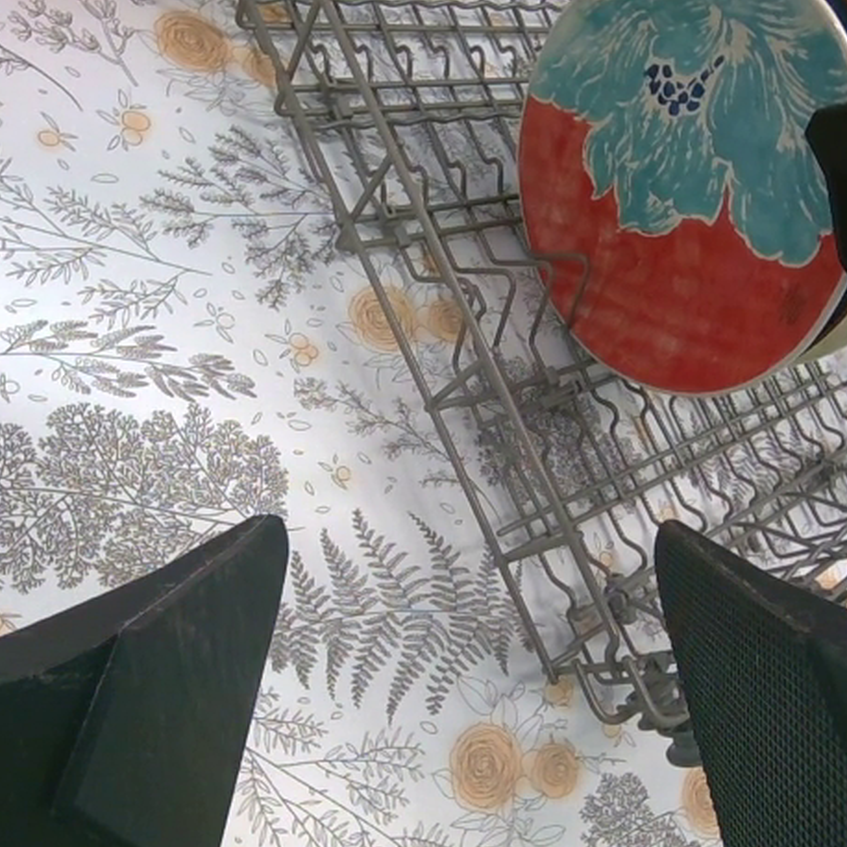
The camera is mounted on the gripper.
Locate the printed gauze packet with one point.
Not in view.
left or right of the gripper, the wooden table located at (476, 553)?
Not in view.
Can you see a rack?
Yes.
